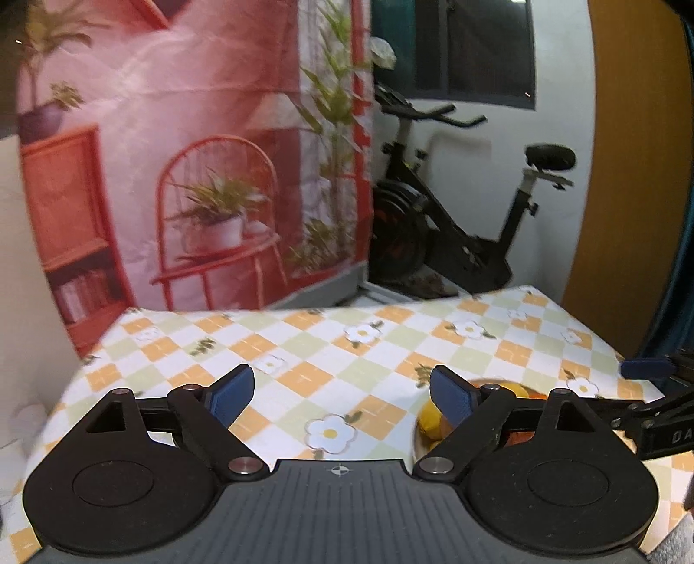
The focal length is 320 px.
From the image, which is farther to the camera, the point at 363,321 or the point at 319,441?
the point at 363,321

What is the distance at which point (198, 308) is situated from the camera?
3.025 ft

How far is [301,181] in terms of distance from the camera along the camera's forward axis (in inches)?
42.54

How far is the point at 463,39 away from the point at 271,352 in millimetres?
1735

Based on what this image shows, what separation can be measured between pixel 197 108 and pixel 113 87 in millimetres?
251

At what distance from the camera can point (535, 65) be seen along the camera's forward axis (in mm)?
961

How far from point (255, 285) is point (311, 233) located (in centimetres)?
29.6

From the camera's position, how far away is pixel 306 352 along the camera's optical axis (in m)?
0.48

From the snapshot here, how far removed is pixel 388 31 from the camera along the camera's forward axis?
1.49 meters

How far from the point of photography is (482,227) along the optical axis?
144.3 centimetres

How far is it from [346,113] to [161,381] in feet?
3.68

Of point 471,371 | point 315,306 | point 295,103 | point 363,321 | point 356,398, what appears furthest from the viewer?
point 315,306

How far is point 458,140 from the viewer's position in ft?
4.51

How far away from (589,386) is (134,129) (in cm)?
104.6

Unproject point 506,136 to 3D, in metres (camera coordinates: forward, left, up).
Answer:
(1.205, -0.750, 0.708)

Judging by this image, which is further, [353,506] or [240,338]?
[240,338]

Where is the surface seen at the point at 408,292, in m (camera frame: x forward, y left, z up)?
(1.585, -0.333, 0.007)

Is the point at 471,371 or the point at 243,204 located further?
the point at 243,204

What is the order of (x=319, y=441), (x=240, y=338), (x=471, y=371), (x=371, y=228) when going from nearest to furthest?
(x=319, y=441), (x=471, y=371), (x=240, y=338), (x=371, y=228)

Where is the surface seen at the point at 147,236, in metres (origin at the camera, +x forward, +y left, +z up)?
(0.725, 0.502, 0.149)

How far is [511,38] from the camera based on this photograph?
1.02 meters

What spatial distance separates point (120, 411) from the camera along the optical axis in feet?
0.25

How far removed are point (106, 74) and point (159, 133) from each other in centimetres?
22.7
